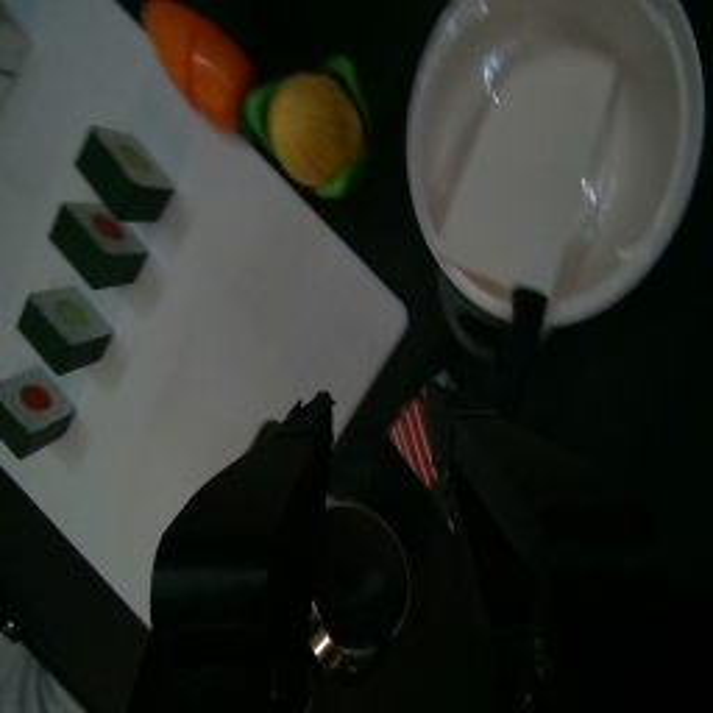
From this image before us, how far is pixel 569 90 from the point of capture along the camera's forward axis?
20.7 centimetres

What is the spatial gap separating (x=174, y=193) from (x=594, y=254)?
0.243m

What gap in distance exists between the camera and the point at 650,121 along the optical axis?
7.52 inches

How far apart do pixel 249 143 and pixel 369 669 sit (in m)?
0.242

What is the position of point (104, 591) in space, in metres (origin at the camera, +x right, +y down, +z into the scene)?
(-0.198, 0.139, 0.338)

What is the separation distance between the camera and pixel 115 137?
0.819ft

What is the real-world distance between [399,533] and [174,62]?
245 millimetres

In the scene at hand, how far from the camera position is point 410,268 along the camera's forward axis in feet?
0.840

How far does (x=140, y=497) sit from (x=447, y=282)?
250 mm

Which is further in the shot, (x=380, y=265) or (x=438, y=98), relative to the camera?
(x=380, y=265)

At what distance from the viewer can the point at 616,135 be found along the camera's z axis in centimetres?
20.9

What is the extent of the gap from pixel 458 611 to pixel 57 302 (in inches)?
11.62

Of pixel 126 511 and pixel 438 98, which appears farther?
pixel 126 511

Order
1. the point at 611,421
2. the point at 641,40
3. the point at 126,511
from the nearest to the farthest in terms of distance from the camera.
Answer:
the point at 641,40
the point at 611,421
the point at 126,511

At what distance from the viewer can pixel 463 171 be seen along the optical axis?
0.211 metres

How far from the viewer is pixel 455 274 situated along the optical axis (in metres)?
0.198

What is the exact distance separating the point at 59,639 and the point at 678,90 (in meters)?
0.488

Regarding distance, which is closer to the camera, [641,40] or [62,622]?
[641,40]

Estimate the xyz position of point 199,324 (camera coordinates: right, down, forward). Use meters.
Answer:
(-0.104, -0.015, 0.286)

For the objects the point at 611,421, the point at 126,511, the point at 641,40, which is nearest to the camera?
the point at 641,40

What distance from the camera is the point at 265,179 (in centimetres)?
26.4

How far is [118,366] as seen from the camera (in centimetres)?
30.2

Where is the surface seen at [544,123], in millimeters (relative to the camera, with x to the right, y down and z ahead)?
(91, -85, 213)
